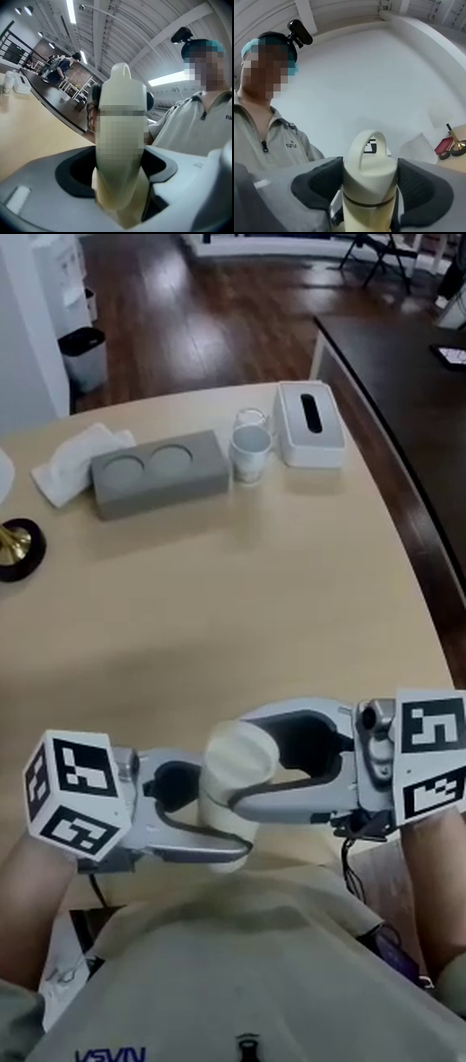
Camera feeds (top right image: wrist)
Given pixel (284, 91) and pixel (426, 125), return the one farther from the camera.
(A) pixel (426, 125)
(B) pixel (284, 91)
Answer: B
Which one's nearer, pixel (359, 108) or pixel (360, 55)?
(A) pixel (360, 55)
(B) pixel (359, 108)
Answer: B
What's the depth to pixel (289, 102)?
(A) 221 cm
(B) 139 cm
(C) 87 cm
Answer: C
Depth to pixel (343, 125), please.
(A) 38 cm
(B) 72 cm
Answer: B
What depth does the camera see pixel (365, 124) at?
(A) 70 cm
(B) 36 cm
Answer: A
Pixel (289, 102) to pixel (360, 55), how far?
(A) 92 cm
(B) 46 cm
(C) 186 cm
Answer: A
